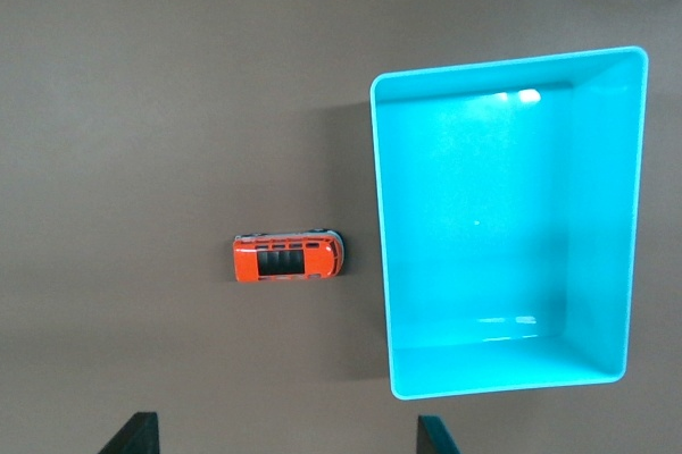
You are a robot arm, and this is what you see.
Right now, the blue box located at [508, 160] is 43.9 cm from the gripper tips.
